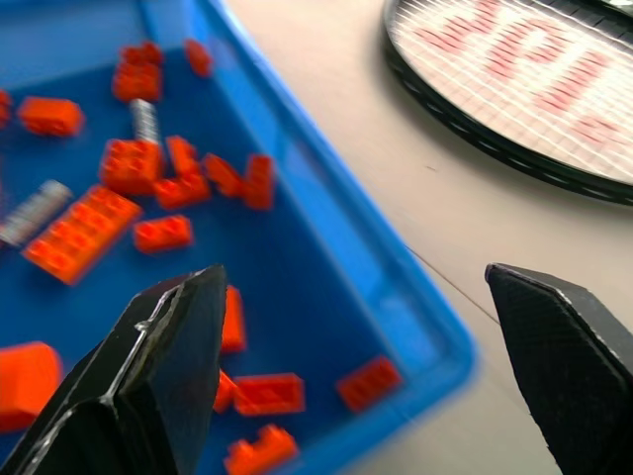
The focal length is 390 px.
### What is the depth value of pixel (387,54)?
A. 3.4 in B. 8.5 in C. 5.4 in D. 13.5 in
D

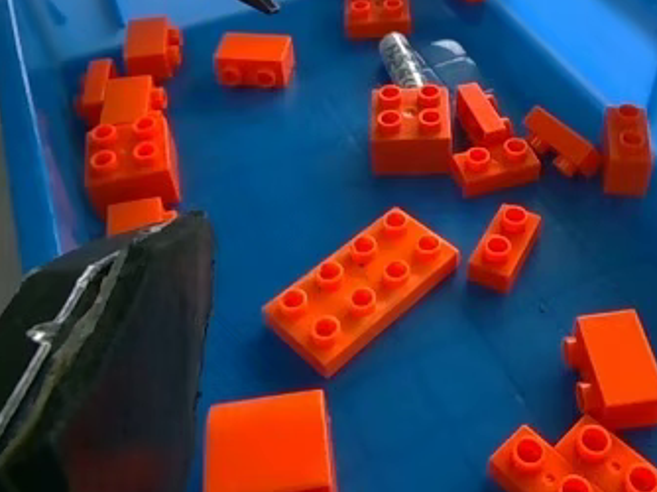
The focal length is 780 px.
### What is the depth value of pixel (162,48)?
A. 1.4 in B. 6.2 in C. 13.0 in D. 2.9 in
C

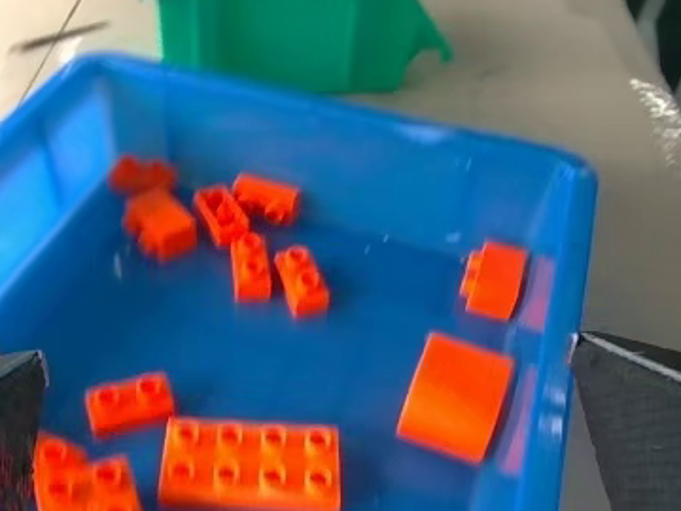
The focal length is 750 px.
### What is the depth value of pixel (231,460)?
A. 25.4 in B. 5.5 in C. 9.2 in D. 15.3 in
C

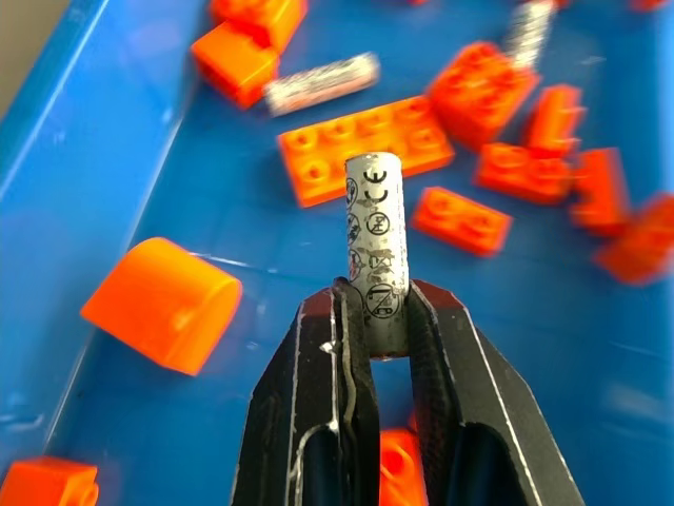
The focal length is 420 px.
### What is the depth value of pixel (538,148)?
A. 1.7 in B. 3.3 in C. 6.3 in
C

